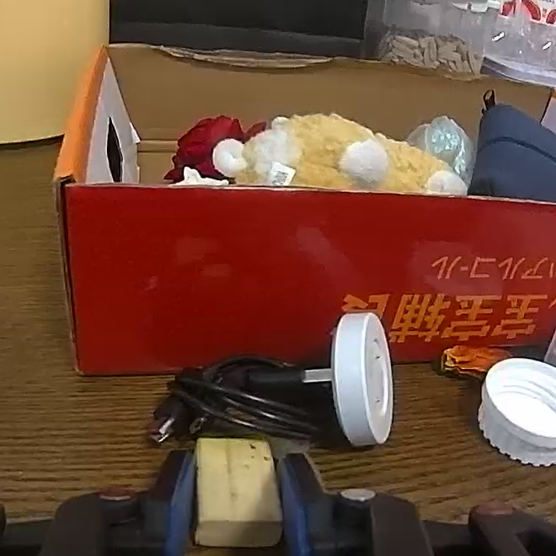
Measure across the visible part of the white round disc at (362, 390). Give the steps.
True size ≈ 3.9 cm
Edge pixels: (353, 312), (369, 445)
Size in the image = √((369 - 353)² + (445 - 312)²) = 134 px
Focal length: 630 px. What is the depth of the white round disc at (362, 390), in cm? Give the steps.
Distance from the camera = focal length × true size / size in the image = 630 × 3.9 / 134 = 18.3 cm
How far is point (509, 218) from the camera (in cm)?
19.1
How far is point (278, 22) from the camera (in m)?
0.50
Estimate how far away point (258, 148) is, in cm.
21.9
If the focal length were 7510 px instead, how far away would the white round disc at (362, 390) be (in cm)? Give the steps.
Distance from the camera = focal length × true size / size in the image = 7510 × 3.9 / 134 = 218.6 cm
